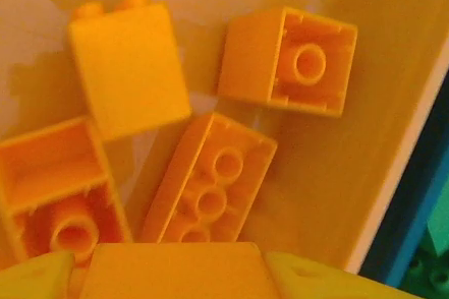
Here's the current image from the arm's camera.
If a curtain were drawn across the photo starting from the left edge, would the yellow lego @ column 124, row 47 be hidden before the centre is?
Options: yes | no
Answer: yes
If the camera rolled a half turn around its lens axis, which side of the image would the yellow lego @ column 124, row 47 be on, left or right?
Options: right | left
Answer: right
